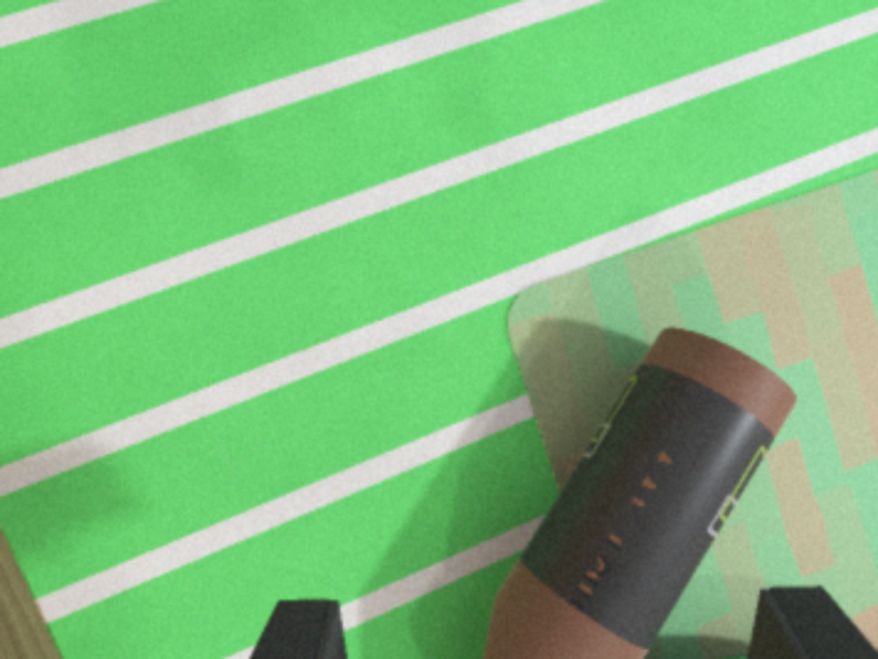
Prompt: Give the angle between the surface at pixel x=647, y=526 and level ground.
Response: 16 deg

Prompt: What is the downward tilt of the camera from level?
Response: 82 deg

